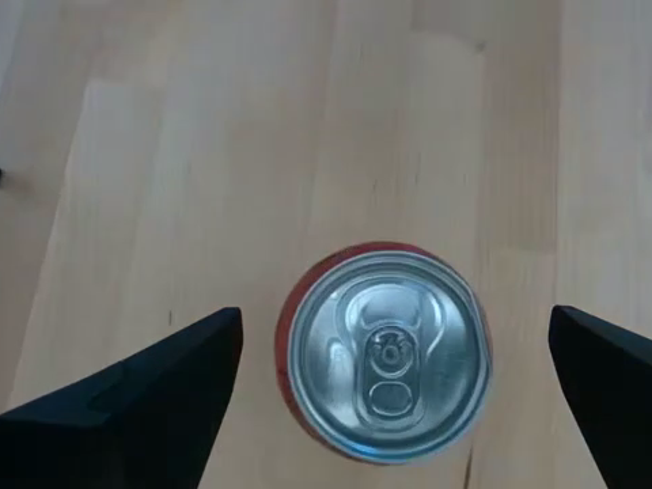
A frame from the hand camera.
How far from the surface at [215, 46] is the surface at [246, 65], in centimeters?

2.3 cm

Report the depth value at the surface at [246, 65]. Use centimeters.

26.4 cm

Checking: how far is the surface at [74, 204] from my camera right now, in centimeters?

24.7 cm

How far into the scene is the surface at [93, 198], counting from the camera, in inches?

9.8 in

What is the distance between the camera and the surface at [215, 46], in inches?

10.5 in

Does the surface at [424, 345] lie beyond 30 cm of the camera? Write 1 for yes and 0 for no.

0

